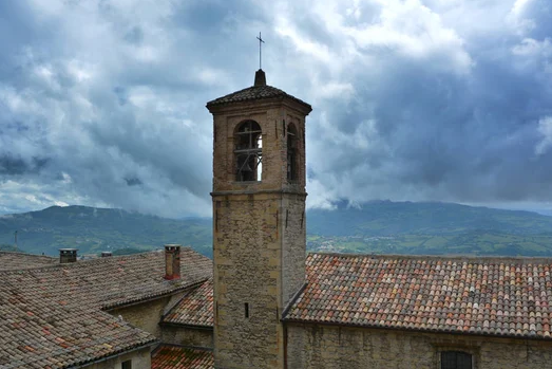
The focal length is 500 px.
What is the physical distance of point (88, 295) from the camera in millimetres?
21348

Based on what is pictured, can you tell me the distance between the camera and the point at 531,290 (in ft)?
58.4

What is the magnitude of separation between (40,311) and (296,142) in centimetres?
1207

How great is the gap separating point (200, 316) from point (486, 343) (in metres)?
12.5

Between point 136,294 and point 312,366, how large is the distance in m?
9.07

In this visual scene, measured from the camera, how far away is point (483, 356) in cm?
1690

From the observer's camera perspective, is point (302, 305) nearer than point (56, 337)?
No

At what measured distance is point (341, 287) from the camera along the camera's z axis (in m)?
20.3

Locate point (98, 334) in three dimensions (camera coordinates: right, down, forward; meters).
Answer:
(-6.25, 5.28, 17.71)

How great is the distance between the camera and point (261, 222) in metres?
20.4

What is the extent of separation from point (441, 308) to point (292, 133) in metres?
9.27

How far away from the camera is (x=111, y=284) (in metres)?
23.5

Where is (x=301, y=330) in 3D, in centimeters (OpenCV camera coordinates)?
(96, 557, 1940)

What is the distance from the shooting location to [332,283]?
20667 mm

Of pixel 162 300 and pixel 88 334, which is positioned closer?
pixel 88 334

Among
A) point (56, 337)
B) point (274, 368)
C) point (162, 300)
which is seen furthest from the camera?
point (162, 300)

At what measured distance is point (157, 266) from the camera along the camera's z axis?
92.0 ft

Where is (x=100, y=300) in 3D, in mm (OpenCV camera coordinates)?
(-7434, 4922, 21301)

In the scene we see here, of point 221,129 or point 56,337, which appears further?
point 221,129

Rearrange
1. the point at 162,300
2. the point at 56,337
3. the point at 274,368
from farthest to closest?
the point at 162,300 → the point at 274,368 → the point at 56,337

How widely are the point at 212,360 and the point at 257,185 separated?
7845mm

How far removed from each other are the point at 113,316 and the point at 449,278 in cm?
1319

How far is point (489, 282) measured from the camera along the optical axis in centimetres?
1855
